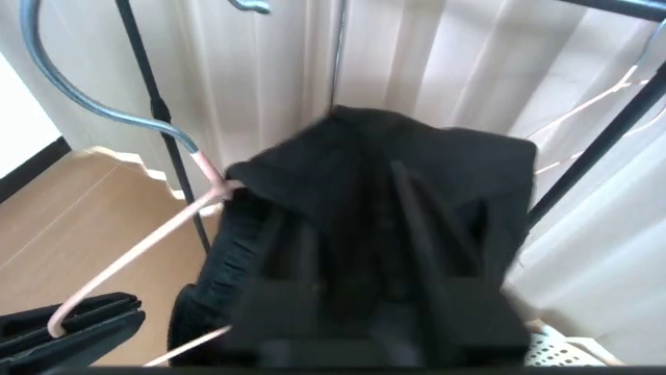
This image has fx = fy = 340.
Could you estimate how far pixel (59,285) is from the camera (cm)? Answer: From the viewpoint of this photo, pixel (59,285) is 127.0 centimetres away.
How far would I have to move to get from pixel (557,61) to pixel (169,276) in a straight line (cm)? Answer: Measured in 3D, the distance from pixel (557,61) to pixel (169,276) is 142.9 centimetres.
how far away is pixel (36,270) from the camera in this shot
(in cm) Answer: The range from the camera to pixel (36,270) is 129.8 centimetres.
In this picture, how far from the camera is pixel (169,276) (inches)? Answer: From where the picture was taken, pixel (169,276) is about 53.0 inches away.
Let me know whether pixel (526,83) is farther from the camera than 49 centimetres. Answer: yes
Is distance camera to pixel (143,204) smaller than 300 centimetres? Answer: yes
